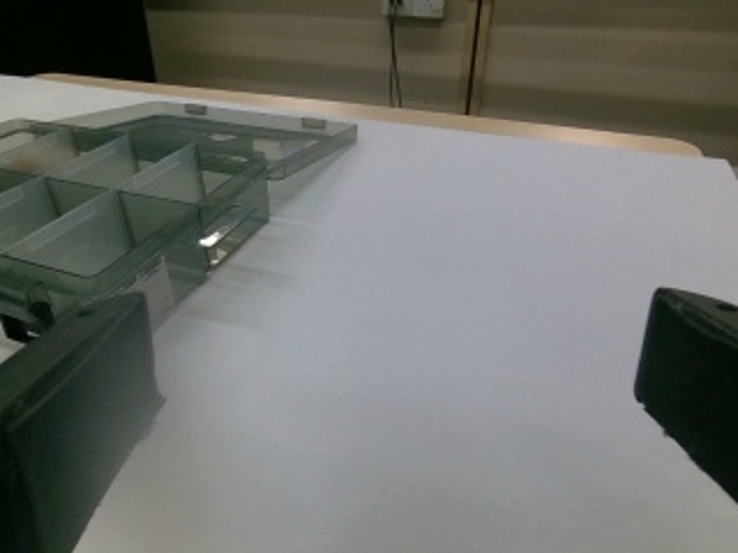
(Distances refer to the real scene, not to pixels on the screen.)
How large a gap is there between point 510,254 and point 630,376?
0.296 feet

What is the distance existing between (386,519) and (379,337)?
7.9 cm

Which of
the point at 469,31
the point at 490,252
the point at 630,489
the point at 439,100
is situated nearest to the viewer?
the point at 630,489

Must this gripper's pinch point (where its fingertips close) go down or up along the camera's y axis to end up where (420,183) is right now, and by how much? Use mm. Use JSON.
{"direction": "up", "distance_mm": 69}

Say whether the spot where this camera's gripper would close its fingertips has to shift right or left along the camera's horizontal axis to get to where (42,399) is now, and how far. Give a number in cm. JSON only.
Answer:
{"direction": "left", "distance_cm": 4.3}

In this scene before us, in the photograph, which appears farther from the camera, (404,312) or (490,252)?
(490,252)

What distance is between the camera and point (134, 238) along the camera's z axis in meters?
0.24

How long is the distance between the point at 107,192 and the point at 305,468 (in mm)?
161

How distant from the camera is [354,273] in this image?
25.3 centimetres

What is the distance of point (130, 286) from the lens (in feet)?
0.63

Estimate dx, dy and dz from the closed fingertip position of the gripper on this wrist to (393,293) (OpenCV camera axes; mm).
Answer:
(7, 2, 126)

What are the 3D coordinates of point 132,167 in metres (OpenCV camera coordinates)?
(-0.144, -0.067, 0.299)

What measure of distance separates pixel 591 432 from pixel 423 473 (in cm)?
6.2

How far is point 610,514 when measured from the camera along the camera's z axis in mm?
152

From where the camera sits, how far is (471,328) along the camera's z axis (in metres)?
0.22

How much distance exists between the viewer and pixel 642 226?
0.29 m

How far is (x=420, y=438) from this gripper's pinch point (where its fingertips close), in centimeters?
8.0

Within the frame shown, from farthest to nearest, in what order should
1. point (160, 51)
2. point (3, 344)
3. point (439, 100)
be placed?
1. point (160, 51)
2. point (439, 100)
3. point (3, 344)

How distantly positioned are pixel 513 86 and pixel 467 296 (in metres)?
1.40

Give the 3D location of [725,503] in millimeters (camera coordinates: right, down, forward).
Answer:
(108, 69, 156)

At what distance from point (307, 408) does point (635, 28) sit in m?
1.51

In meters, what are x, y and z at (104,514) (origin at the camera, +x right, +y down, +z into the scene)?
(-0.081, 0.074, 0.151)

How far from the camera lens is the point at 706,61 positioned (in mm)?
1319

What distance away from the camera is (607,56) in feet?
4.48

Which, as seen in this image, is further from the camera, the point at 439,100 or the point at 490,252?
the point at 439,100

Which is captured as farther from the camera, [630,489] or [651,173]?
[651,173]

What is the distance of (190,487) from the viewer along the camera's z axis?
158 millimetres
